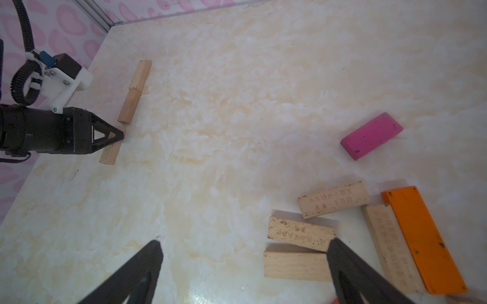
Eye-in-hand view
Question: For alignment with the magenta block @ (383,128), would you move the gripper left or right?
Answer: Right

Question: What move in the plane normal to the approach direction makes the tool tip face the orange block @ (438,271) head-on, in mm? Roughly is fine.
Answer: 182 mm right and 75 mm down

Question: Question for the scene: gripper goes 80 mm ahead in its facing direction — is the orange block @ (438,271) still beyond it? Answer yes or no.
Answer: No

